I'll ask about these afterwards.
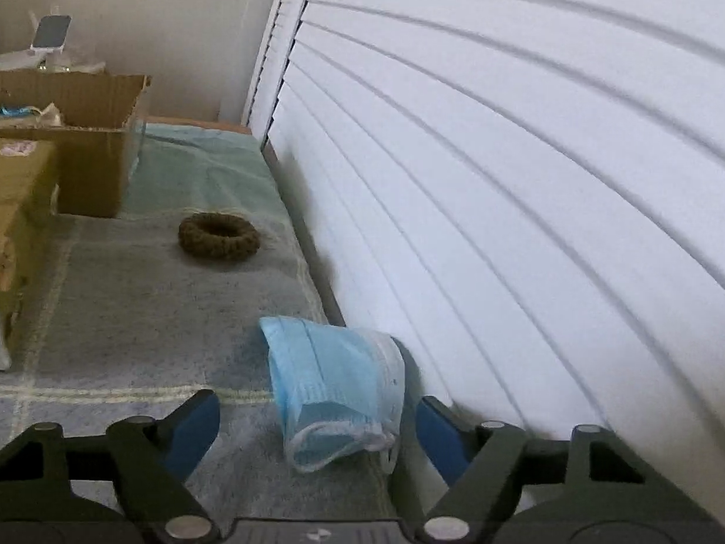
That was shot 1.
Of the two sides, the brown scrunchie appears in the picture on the left.
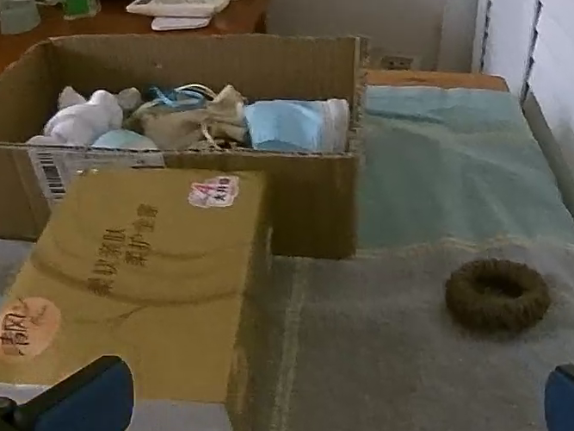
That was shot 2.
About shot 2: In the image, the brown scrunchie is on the right.
